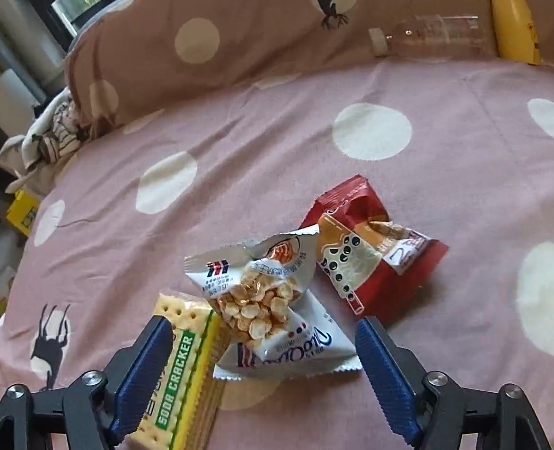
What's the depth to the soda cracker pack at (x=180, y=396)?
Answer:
13.4 cm
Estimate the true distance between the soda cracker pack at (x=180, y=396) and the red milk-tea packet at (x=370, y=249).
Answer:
12.9 cm
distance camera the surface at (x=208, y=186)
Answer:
23.4 cm
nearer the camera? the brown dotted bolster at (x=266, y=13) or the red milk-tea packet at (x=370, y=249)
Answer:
the red milk-tea packet
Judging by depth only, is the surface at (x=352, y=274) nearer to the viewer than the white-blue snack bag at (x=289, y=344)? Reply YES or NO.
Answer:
NO
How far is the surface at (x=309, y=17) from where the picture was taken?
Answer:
31.0 cm
